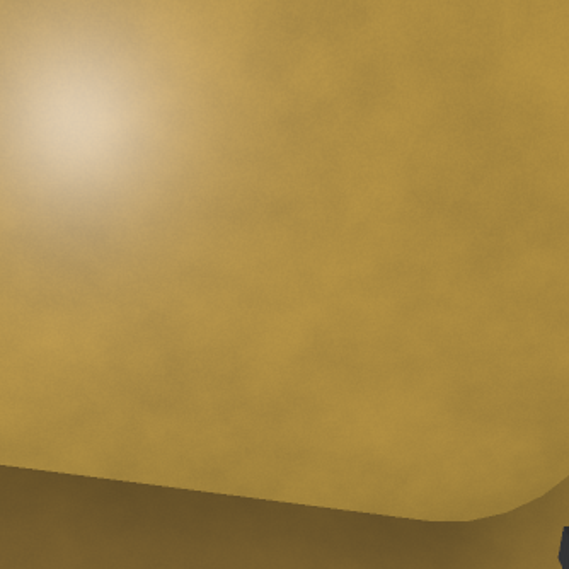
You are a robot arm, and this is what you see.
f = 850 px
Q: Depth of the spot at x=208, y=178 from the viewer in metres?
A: Around 0.257m.
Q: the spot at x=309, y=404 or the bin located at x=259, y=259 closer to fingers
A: Nearer: the bin located at x=259, y=259
